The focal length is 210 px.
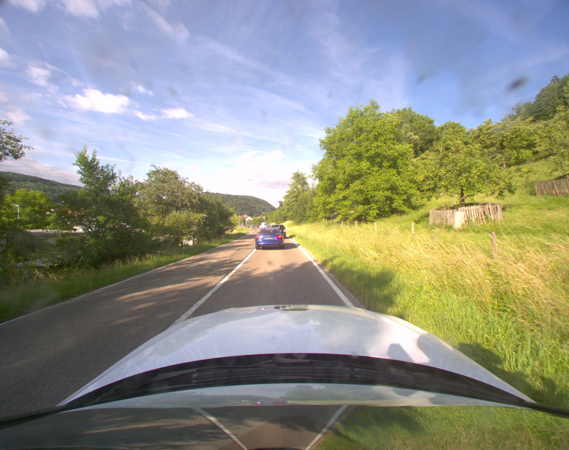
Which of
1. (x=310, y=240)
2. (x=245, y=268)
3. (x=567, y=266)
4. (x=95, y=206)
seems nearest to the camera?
(x=567, y=266)

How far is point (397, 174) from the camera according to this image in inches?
785

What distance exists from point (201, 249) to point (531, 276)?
13449 mm

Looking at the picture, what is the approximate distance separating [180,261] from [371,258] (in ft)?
25.9

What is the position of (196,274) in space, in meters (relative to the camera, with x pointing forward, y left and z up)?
(6.69, 2.91, -1.57)

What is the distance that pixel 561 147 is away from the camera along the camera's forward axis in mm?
13322

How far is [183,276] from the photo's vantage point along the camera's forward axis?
6.56 m

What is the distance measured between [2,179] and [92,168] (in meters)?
3.74

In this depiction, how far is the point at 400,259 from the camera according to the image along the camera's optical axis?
20.3ft

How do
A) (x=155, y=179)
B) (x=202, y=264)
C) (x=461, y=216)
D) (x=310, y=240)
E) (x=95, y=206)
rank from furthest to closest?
(x=155, y=179)
(x=310, y=240)
(x=461, y=216)
(x=95, y=206)
(x=202, y=264)

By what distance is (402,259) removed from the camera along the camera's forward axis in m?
6.58

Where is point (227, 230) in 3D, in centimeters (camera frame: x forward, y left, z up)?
(2795, 803, -84)

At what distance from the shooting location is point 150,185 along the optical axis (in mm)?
17745

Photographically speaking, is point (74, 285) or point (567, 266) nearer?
point (567, 266)

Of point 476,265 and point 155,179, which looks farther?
point 155,179

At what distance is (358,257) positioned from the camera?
8.54 metres

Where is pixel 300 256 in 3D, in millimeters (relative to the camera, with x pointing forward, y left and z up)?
(10189, -556, -1571)

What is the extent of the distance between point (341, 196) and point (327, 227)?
7322mm

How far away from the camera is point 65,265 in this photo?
8.35 m

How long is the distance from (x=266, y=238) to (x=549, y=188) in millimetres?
18147

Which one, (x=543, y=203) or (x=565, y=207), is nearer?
(x=565, y=207)

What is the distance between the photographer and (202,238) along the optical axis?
1922 centimetres

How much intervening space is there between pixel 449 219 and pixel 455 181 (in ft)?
7.51
